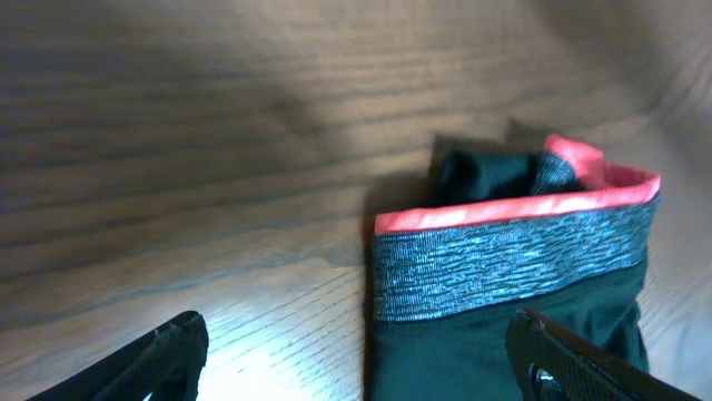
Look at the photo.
> Robot self-check: advance 2 centimetres in gripper direction; still short of the dark fabric @ [441, 352]?
(A) No
(B) Yes
(B)
> Does the robot need to move its hand up or down, as its camera sees things, to point at the dark fabric @ [441, 352]?
(A) down
(B) up
(A)
> Which way is the dark fabric @ [441, 352] from the fingertips, left or right, and how far?
(A) left 4 centimetres
(B) right 4 centimetres
(B)
